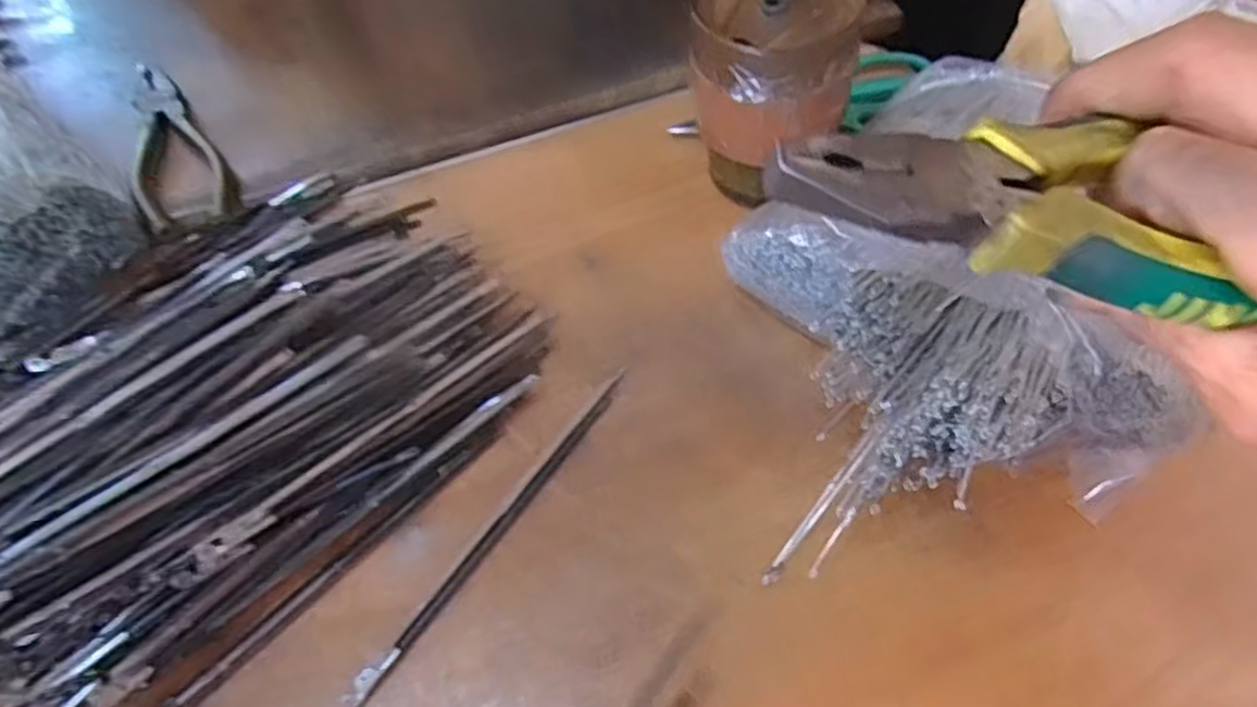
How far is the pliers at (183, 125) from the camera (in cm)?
43.8
